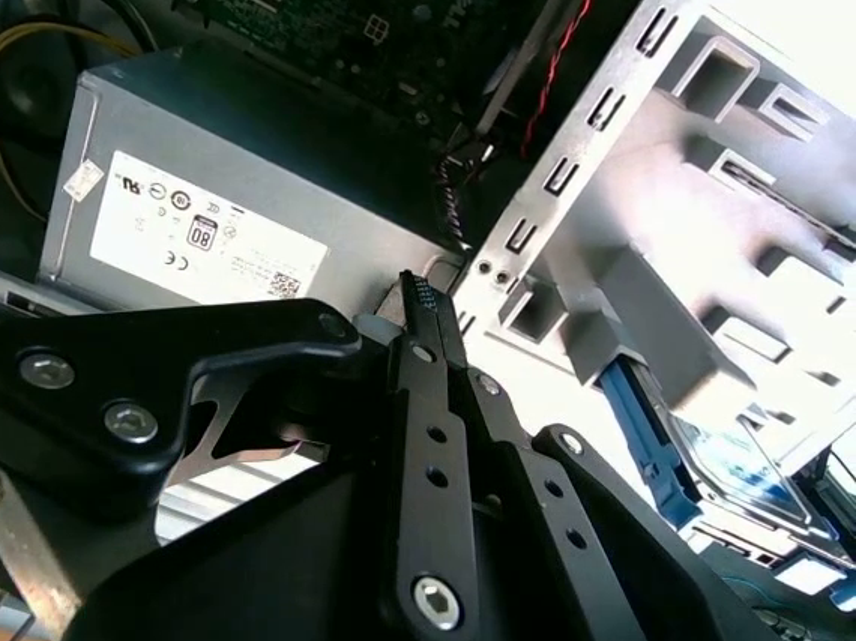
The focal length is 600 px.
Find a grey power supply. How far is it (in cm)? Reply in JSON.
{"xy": [217, 182], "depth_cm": 19.9}
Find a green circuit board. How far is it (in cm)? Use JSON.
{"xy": [413, 54], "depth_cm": 30.0}
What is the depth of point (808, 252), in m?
0.357
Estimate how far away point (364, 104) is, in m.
0.317
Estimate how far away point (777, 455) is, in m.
0.452
